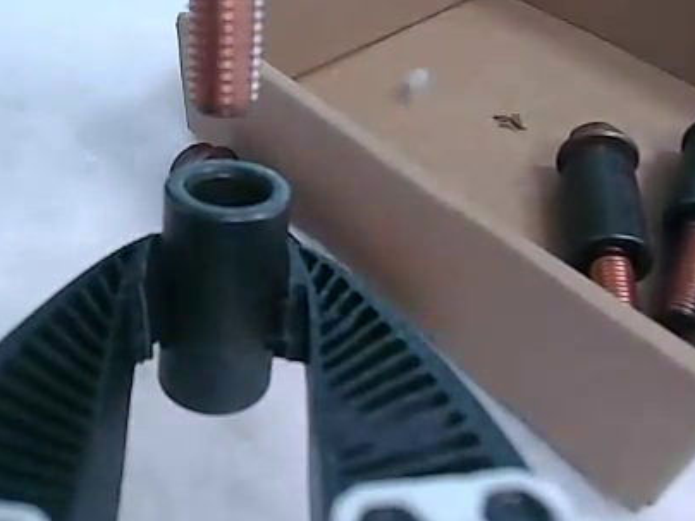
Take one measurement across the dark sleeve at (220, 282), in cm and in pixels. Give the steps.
Actual size ≈ 2.1 cm
Edges: (158, 280), (290, 286)
Size in pixels = √((290 - 158)² + (286 - 280)²) = 132 px
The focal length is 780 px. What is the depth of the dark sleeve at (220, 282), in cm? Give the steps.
Depth = focal length × actual size / size in pixels = 780 × 2.1 / 132 = 12.4 cm
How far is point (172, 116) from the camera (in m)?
0.27
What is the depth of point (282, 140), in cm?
20.9
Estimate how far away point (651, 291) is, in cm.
19.6
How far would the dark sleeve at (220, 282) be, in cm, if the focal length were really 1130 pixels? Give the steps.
Depth = focal length × actual size / size in pixels = 1130 × 2.1 / 132 = 18.0 cm
